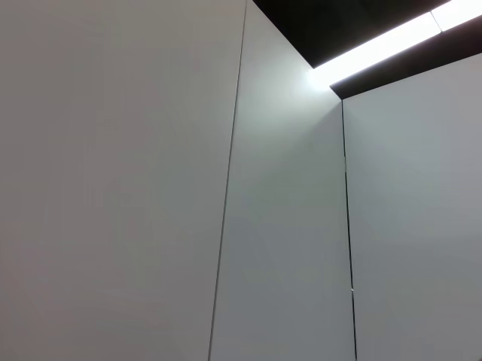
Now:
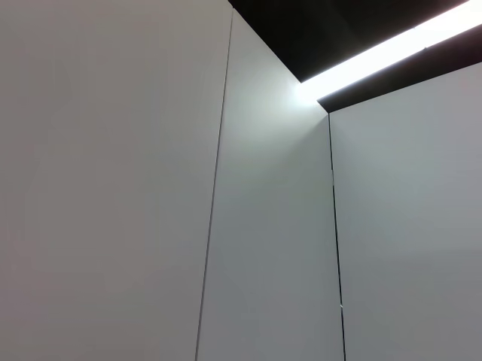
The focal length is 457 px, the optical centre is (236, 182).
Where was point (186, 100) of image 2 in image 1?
[200, 89]
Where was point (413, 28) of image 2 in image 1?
[431, 11]
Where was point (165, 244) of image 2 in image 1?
[180, 230]
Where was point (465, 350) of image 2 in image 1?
[474, 335]
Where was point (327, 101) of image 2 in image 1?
[341, 87]
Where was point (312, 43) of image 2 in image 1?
[326, 27]
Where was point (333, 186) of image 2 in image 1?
[345, 173]
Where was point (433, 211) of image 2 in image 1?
[445, 199]
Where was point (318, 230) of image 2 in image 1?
[330, 217]
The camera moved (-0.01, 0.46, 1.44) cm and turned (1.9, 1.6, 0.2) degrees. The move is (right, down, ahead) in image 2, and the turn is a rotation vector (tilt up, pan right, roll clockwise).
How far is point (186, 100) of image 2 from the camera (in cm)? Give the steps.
Match in image 1: (200, 89)
Lens distortion: small
Without the rotation = (200, 89) rotated by (-1.9, -1.6, -0.2) degrees = (187, 105)
Shift in y = 105 - 100 = 5 px, too small to triangulate
Depth: about 69.1 cm
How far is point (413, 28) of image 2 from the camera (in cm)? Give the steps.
Match in image 1: (431, 11)
Lens distortion: small
Without the rotation = (431, 11) rotated by (-1.9, -1.6, -0.2) degrees = (413, 29)
Shift in y = 29 - 28 = 1 px, too small to triangulate
Depth: about 266.1 cm
